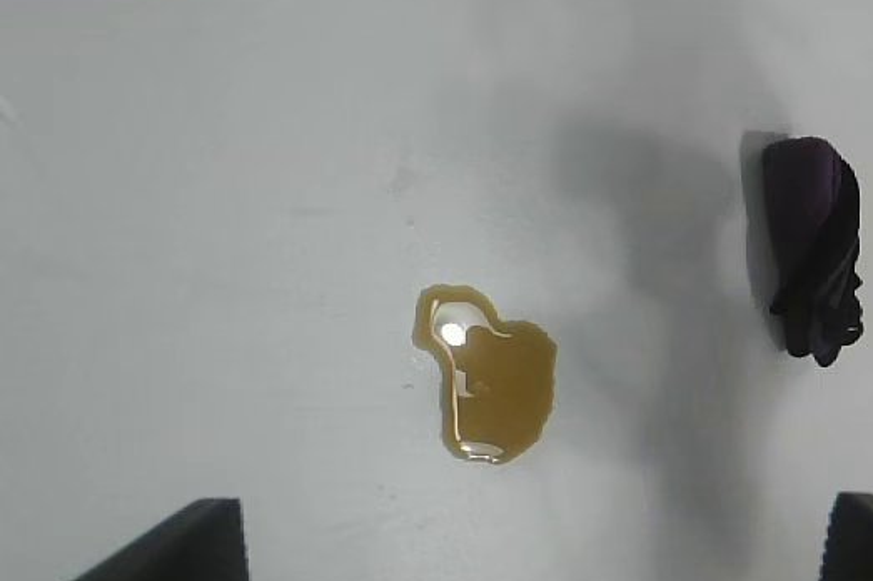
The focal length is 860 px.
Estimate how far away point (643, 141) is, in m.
0.361
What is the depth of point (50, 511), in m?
0.254
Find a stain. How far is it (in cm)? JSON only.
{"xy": [488, 383], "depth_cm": 33.3}
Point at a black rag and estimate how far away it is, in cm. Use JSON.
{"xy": [812, 247], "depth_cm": 40.1}
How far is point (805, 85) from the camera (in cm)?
41.7
